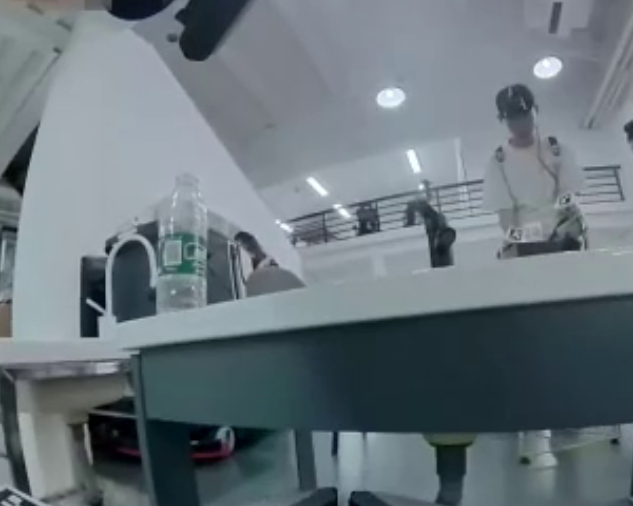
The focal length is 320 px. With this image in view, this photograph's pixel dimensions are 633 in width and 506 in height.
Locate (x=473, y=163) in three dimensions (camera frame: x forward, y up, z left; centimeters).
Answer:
(661.5, 208.2, -335.3)

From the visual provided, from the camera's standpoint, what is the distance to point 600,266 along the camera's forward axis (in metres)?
0.151

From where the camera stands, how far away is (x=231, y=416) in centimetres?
24.9

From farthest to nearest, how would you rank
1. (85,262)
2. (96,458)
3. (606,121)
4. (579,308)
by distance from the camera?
(606,121) > (85,262) > (96,458) > (579,308)

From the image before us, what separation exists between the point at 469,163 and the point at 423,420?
754.5cm

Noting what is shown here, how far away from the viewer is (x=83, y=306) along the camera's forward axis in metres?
1.315

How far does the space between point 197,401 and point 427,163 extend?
7036 mm

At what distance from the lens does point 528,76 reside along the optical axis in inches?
195.35

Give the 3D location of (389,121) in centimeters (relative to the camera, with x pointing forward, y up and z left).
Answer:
(615.8, 260.5, -136.0)

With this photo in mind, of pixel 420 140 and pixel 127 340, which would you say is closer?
pixel 127 340

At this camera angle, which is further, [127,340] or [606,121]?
[606,121]

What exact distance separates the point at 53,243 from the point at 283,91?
5.375 metres

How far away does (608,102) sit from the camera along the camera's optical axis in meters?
4.564

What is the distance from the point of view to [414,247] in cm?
568.0

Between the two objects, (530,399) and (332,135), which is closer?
(530,399)

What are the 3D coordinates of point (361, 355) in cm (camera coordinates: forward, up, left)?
(20.8, -6.9, -3.1)

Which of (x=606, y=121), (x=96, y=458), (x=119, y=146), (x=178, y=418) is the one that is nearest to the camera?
(x=178, y=418)

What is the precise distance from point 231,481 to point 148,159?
272.9 centimetres

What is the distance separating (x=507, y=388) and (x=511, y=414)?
0.017 m

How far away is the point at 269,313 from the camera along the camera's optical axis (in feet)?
0.791

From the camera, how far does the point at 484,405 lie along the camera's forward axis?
0.165m

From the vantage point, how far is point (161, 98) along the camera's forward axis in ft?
10.157

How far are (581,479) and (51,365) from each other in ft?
4.315
